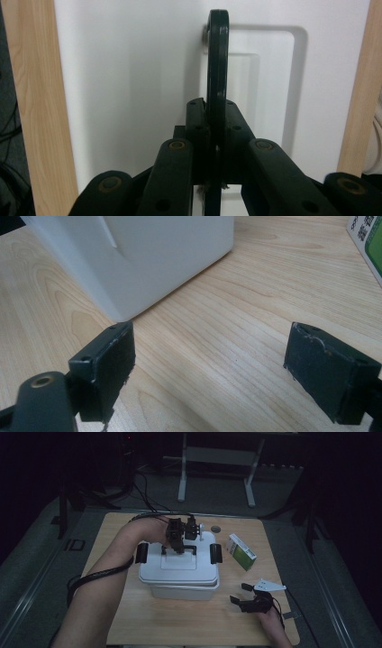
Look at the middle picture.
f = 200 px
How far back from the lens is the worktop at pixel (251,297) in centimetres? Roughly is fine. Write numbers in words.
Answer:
Seventeen centimetres.
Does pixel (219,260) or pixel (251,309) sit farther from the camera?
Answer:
Pixel (219,260).
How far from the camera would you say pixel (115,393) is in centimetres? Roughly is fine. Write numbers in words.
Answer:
Eight centimetres.
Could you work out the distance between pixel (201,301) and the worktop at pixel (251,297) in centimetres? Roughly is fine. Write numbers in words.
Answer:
Four centimetres.
